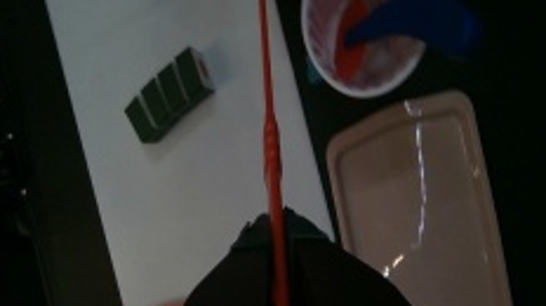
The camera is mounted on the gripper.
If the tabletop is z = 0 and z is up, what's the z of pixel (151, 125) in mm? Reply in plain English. Pixel (151, 125) is 39 mm above the tabletop.
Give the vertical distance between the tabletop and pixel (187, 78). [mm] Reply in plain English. Pixel (187, 78) is 40 mm above the tabletop.
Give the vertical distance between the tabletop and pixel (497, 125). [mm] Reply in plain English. Pixel (497, 125) is 0 mm above the tabletop.
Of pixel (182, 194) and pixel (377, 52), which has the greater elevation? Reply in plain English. The one that's higher is pixel (377, 52).
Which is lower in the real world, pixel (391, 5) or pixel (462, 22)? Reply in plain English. Of pixel (391, 5) and pixel (462, 22), pixel (391, 5) is lower.
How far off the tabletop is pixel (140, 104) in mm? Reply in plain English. Relative to the tabletop, the height of pixel (140, 104) is 40 mm.
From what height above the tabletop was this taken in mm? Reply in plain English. The camera is 410 mm above the tabletop.
